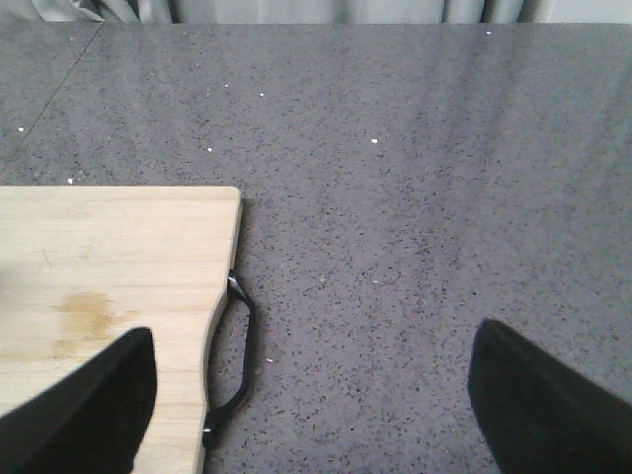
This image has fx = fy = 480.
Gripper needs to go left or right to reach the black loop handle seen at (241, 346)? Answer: left
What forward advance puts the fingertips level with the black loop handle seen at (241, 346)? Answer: roughly 16.5 centimetres
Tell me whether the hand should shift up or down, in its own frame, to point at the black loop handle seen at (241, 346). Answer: down
